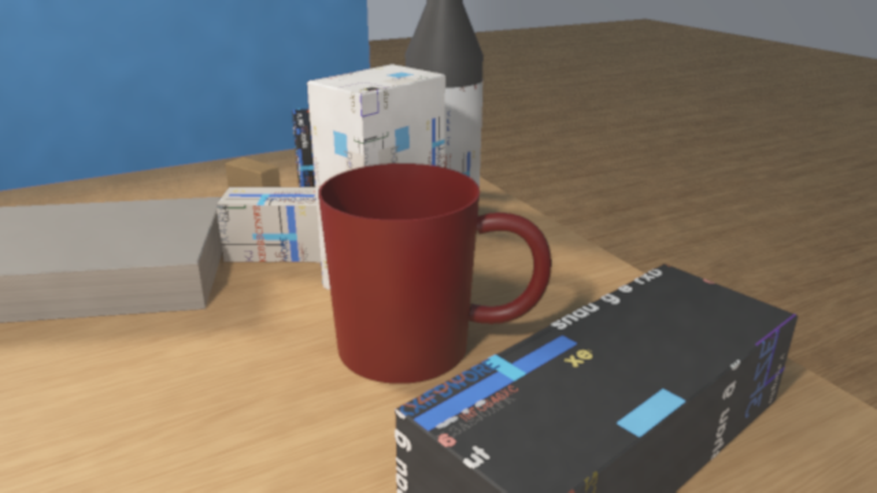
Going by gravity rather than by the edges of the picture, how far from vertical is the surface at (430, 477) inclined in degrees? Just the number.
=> 0
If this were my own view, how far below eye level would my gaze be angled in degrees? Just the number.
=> 26
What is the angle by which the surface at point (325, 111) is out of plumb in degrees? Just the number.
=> 0
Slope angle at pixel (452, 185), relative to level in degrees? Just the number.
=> 87
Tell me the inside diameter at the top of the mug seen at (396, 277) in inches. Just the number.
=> 3
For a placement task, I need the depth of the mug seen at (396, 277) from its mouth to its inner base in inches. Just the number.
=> 3
